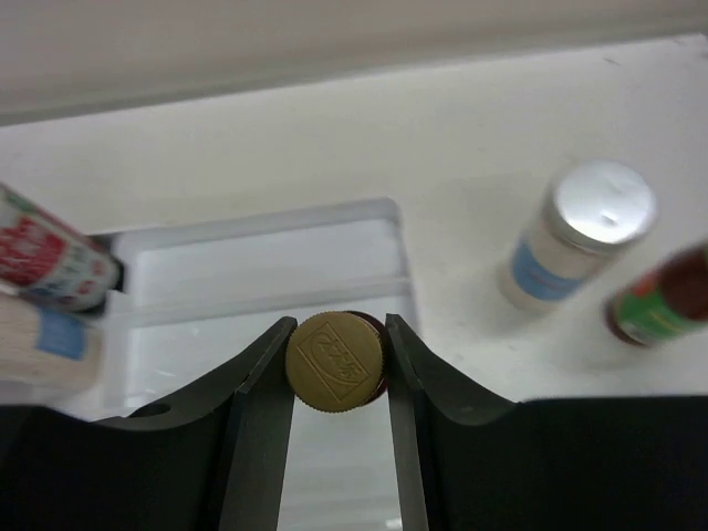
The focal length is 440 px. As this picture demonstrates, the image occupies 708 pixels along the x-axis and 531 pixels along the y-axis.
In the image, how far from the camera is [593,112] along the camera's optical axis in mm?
454

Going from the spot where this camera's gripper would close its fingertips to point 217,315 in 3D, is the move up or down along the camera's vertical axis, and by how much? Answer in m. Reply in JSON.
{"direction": "down", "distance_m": 0.023}

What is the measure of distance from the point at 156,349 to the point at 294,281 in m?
0.139

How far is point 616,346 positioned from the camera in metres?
0.364

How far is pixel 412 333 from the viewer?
123 mm

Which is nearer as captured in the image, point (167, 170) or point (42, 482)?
point (42, 482)

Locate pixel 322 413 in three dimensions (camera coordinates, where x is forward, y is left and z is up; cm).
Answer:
(36.3, 2.8, -12.0)

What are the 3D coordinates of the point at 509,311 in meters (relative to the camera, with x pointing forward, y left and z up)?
(0.383, -0.135, -0.037)

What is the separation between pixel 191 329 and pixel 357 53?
0.360m

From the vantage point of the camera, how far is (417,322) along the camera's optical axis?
38.3 centimetres

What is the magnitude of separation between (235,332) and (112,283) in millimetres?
120

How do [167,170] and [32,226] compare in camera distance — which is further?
[167,170]

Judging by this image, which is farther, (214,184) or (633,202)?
(214,184)

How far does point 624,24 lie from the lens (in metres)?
0.488

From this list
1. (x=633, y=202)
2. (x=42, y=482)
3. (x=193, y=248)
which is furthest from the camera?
(x=193, y=248)

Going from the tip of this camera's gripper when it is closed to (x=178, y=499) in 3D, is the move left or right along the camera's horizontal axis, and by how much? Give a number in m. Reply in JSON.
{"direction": "left", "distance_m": 0.018}

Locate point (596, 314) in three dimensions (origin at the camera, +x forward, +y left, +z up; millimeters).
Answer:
(375, -209, -39)

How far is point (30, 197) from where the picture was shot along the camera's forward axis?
473mm

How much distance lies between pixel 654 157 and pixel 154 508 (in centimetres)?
51.5

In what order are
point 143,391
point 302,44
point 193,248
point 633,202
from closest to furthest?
1. point 633,202
2. point 143,391
3. point 193,248
4. point 302,44

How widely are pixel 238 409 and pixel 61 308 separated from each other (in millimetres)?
382

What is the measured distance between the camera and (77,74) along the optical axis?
0.505m

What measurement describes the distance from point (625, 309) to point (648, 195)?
123mm

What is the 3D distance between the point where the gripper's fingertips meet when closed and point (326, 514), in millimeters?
253

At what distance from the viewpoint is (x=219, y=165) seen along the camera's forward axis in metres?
0.468

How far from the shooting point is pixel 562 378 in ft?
1.175

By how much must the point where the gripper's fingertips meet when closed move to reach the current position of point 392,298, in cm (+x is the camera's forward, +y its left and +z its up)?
(24.4, -3.8, -0.7)
